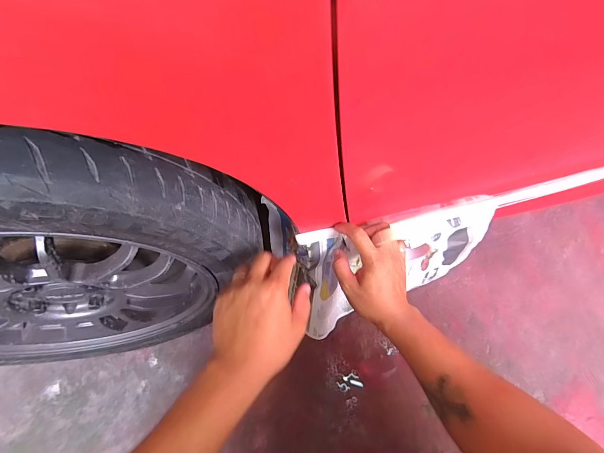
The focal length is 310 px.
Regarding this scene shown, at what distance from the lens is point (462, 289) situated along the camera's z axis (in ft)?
2.365

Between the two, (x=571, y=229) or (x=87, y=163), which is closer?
(x=87, y=163)

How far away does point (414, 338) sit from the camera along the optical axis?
38.9cm

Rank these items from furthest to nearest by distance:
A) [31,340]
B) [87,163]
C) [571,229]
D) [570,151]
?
[570,151] > [571,229] > [31,340] > [87,163]

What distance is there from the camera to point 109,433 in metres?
0.628

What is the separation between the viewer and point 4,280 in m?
0.357

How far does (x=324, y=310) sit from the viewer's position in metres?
0.559

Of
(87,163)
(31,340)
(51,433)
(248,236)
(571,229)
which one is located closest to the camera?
(87,163)

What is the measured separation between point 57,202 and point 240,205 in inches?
8.00

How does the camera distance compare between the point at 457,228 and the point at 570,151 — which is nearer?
the point at 457,228

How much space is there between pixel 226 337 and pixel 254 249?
164mm

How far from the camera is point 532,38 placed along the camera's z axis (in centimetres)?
119.3

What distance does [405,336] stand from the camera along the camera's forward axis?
1.299ft

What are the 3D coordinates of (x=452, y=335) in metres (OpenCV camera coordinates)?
(0.327, 0.237, 0.679)

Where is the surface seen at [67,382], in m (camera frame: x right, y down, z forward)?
(-0.505, 0.335, 0.669)

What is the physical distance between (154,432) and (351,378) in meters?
0.461

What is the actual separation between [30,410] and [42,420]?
43 mm

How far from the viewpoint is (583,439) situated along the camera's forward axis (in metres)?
0.282

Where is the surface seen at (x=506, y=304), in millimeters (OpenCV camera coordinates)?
(461, 176, 702)

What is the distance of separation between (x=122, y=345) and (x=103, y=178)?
0.498 metres

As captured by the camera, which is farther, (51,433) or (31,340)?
(51,433)

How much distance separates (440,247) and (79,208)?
554 millimetres

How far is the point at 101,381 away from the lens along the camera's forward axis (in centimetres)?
66.9
